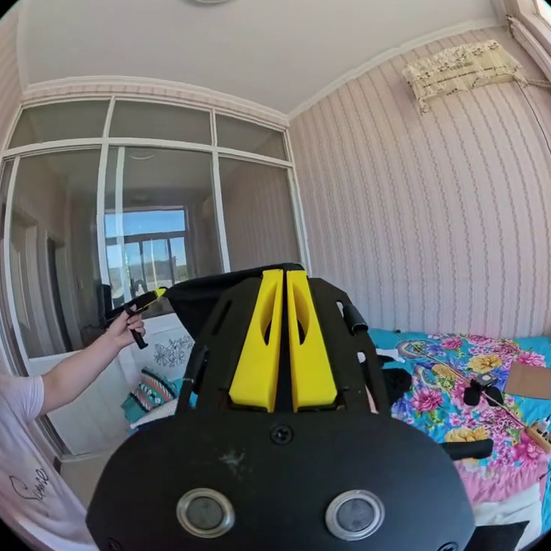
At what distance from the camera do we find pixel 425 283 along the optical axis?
1.332 metres

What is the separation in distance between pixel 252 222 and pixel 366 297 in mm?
1346

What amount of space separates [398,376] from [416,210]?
1164 mm

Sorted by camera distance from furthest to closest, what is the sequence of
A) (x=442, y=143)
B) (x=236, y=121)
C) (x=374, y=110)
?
(x=236, y=121)
(x=374, y=110)
(x=442, y=143)

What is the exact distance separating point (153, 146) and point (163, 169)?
0.765ft

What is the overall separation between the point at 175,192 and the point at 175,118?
0.765 metres

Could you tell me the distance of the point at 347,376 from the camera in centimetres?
6.3

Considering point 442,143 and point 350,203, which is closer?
point 442,143

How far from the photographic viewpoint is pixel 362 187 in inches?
64.42

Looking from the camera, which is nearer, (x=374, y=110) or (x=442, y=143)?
(x=442, y=143)

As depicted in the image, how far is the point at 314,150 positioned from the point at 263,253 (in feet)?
4.064

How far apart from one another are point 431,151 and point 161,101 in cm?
234.9

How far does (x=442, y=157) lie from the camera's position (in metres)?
1.045

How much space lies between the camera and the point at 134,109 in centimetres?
127.3

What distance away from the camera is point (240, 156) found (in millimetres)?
1931

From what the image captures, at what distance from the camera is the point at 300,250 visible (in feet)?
7.408

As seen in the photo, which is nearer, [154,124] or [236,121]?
[154,124]

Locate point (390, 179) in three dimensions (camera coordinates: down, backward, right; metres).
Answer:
(-0.764, -1.419, 0.915)

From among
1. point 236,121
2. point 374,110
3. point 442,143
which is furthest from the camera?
point 236,121

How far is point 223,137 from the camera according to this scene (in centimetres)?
186.4

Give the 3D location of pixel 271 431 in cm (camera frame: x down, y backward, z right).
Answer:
(4.1, -4.6, -0.1)

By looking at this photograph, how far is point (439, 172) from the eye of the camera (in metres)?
1.097

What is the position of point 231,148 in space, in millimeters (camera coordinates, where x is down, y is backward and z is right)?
(-1333, -1941, -470)
